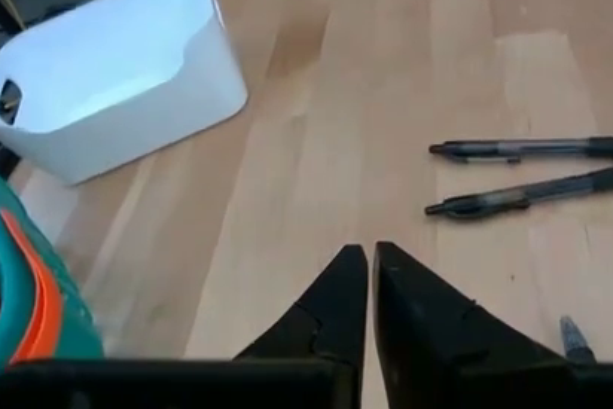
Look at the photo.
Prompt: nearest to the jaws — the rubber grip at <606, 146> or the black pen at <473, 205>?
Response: The black pen.

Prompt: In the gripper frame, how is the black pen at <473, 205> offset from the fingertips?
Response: Right: 0.076 m; down: 0.045 m; forward: 0.152 m.

